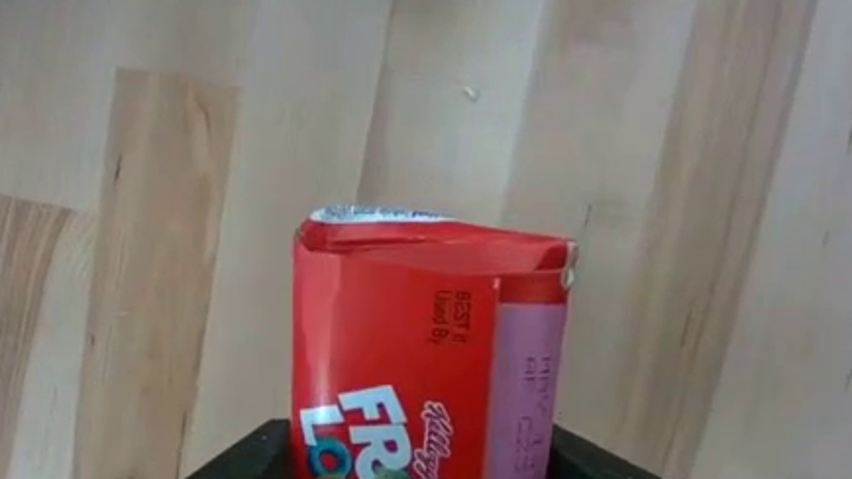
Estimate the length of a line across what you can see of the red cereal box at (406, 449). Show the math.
Actual size ≈ 3.7 cm
Edge pixels: (292, 440), (545, 461)
Size in the image = √((545 − 292)² + (461 − 440)²) = 254 px
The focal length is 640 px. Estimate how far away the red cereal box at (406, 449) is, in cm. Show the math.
Depth = focal length × actual size / size in the image = 640 × 3.7 / 254 = 9.3 cm
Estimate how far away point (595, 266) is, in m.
0.202
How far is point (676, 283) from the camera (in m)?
0.200
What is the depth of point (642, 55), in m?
0.191
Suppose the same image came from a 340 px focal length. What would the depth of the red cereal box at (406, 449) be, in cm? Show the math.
Depth = focal length × actual size / size in the image = 340 × 3.7 / 254 = 5.0 cm
